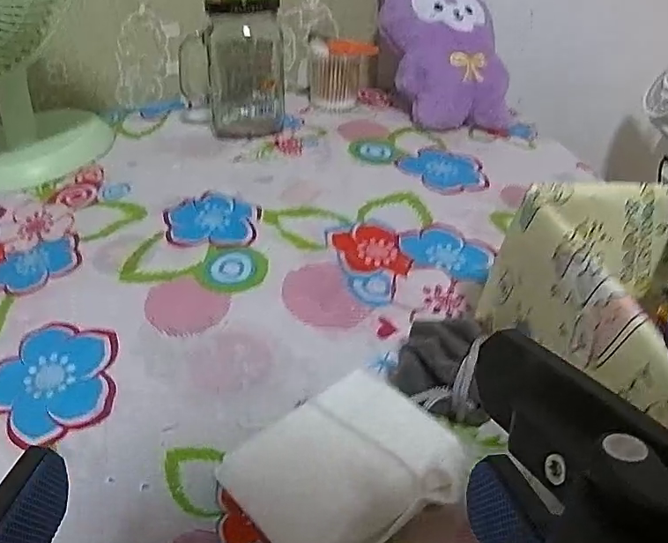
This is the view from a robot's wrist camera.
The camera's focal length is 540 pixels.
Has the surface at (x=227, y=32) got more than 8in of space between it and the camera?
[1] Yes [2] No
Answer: 1
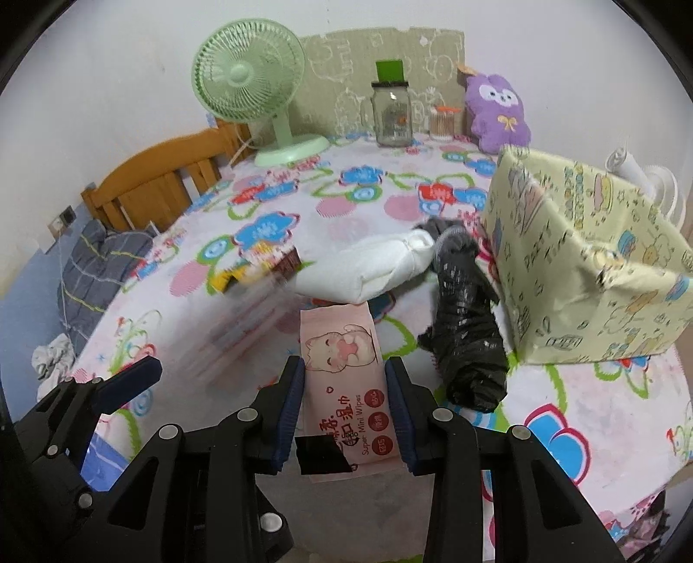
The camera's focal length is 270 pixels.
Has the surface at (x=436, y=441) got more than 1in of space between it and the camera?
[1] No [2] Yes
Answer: 2
